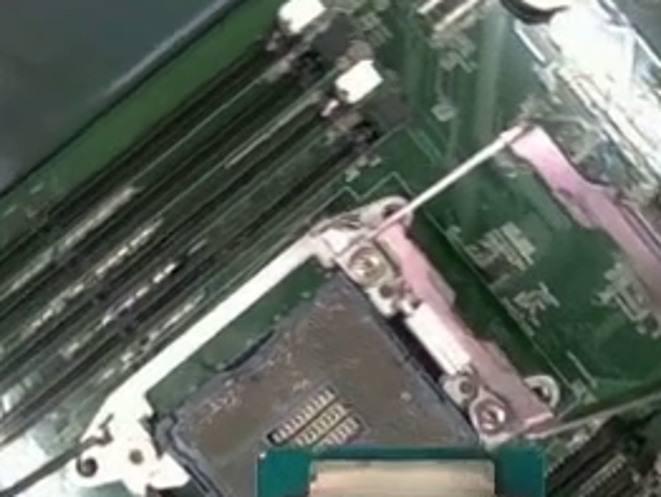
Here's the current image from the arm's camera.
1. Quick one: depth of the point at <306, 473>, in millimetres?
It's about 157 mm away.
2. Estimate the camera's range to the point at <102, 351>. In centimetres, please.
Maybe 23.9 cm.
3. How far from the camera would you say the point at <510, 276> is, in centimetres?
About 24.5 cm.
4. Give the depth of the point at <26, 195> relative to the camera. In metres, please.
That's 0.241 m.
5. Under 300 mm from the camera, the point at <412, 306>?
Yep.
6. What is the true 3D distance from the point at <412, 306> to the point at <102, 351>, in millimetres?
74 mm
